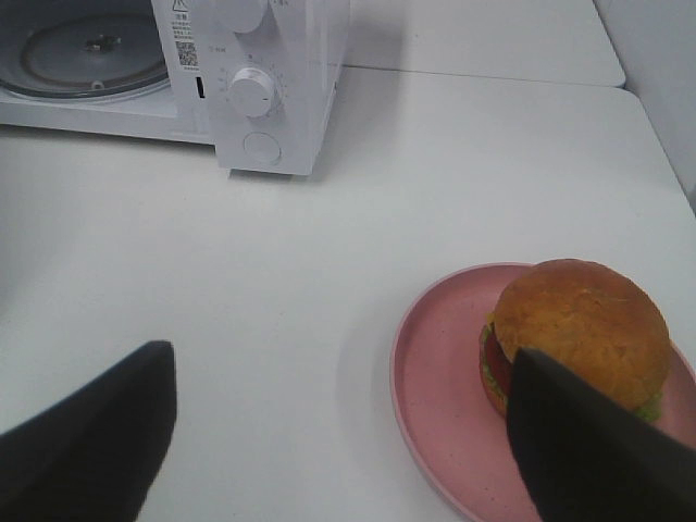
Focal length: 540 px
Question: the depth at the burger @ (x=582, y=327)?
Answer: Close to 31.3 centimetres.

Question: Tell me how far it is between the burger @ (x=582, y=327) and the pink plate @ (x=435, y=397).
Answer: Close to 11.1 centimetres.

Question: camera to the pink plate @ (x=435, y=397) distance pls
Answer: It's roughly 37.3 centimetres from the lens.

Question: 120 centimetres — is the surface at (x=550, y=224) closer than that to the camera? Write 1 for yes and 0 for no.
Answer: 1

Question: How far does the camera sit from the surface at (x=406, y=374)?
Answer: Approximately 38.1 centimetres.

